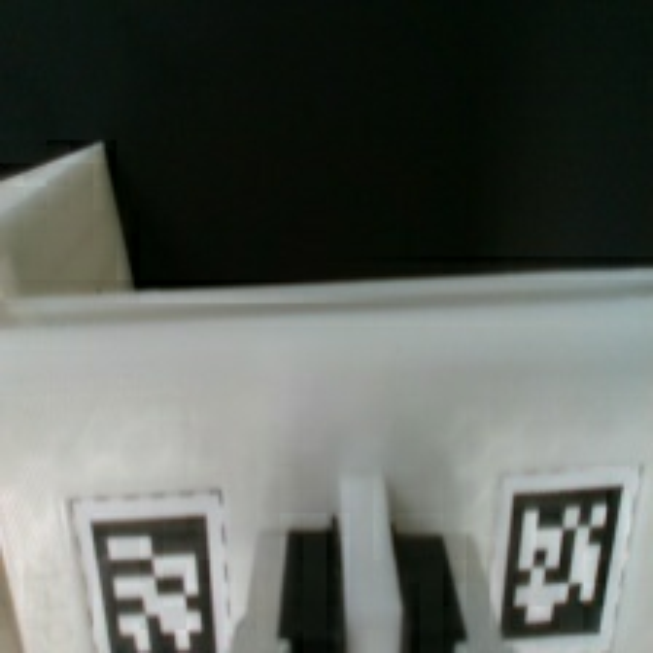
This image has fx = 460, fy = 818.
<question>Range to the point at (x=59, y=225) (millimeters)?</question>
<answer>approx. 97 mm</answer>
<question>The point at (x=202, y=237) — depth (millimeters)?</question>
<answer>approx. 130 mm</answer>
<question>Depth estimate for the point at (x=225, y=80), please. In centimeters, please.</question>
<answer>approx. 12.2 cm</answer>
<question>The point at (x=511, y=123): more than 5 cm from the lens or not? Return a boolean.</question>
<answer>true</answer>
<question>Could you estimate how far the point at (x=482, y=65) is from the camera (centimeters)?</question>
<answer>approx. 12.5 cm</answer>
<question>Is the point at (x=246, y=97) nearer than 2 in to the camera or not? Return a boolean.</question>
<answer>false</answer>
